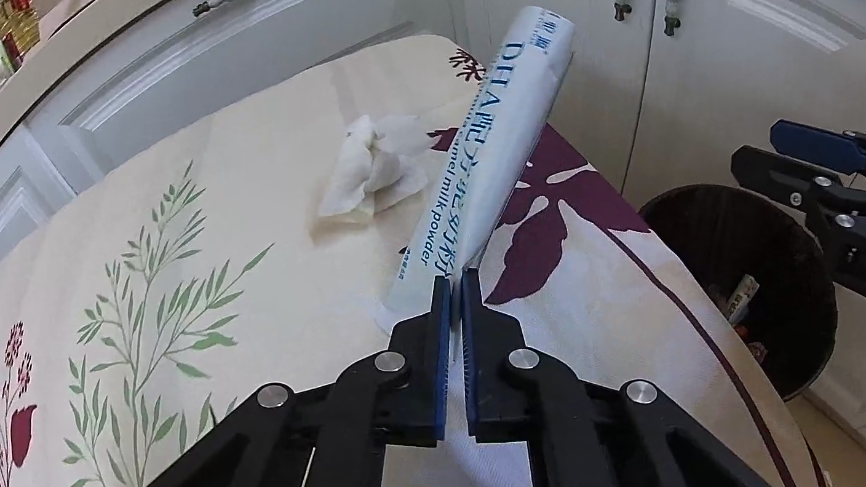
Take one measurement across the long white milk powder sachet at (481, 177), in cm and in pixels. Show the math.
Actual span ≈ 2.5 cm
Edge pixels: (446, 160), (511, 192)
Apparent span = sqrt((511 - 446)^2 + (192 - 160)^2) = 72 px
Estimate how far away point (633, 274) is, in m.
0.14
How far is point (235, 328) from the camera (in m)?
0.15
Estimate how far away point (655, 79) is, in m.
0.47
